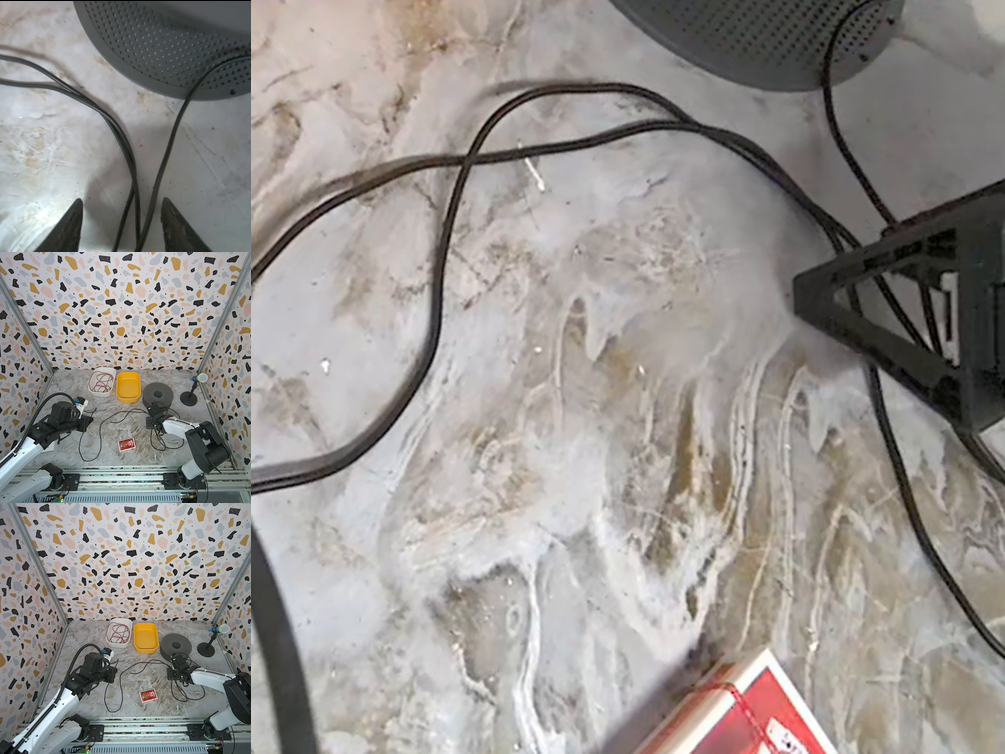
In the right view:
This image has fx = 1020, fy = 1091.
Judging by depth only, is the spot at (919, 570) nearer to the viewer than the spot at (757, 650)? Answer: no
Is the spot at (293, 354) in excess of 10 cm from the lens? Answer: yes
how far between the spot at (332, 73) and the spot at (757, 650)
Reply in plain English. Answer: ~22.0 cm
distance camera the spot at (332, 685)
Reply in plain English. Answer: Approximately 26.9 cm.
